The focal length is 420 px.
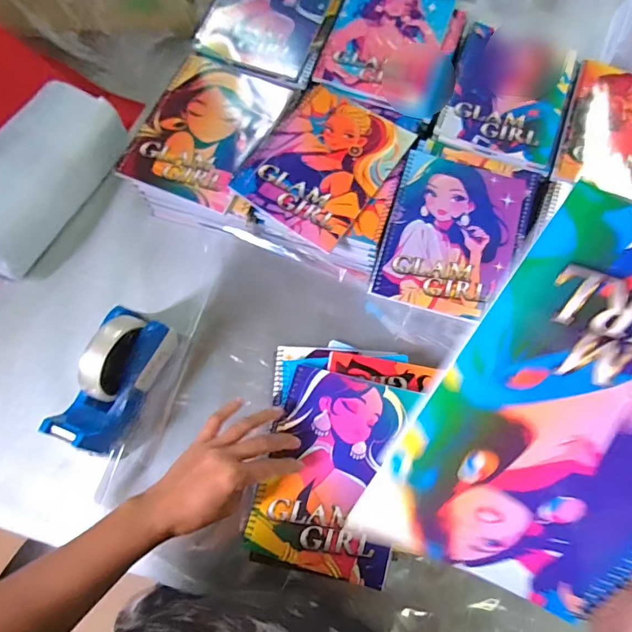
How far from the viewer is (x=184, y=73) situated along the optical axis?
1.938 ft

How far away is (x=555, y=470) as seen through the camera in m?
0.194

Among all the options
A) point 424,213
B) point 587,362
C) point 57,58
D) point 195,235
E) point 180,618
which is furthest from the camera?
point 57,58

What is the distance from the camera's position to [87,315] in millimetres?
538

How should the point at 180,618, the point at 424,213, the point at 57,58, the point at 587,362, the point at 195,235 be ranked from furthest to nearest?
1. the point at 57,58
2. the point at 195,235
3. the point at 424,213
4. the point at 180,618
5. the point at 587,362

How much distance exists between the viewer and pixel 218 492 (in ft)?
1.199

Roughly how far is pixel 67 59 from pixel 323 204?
450 mm

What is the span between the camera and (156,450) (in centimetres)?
48.8

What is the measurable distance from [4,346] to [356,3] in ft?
2.127

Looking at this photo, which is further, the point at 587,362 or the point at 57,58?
the point at 57,58

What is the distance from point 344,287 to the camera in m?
0.552

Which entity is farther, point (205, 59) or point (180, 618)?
point (205, 59)

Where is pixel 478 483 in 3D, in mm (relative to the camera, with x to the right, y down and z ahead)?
(83, 85, 203)

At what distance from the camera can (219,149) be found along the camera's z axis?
0.549m

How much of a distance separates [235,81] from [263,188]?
174mm

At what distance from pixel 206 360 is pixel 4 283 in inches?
11.09

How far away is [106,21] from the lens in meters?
0.627

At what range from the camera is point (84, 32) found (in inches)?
25.30

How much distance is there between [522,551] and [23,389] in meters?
0.543

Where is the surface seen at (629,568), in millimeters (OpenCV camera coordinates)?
(163, 131, 199)

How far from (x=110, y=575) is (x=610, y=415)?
0.384 m

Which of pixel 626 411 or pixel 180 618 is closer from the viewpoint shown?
pixel 626 411

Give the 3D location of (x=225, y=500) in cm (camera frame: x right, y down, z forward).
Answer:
(-7.9, 16.5, 36.9)
